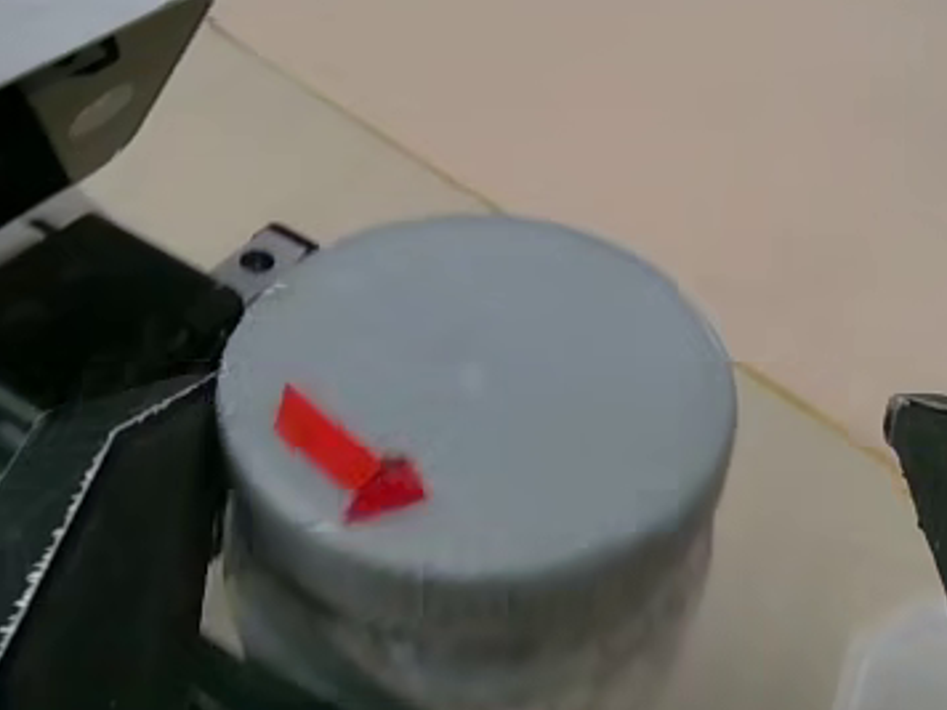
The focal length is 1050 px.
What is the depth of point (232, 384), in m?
0.088
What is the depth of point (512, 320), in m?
0.098
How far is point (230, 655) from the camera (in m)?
0.108
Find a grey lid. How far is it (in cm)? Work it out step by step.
Position in the image: (517, 357)
Opposite edges: (222, 429), (732, 429)
Size in the image = 732 - 222 = 510 px
Real size: about 4.5 cm
Distance from the camera = focal length * real size / size in the image = 1050 * 4.5 / 510 = 9.3 cm
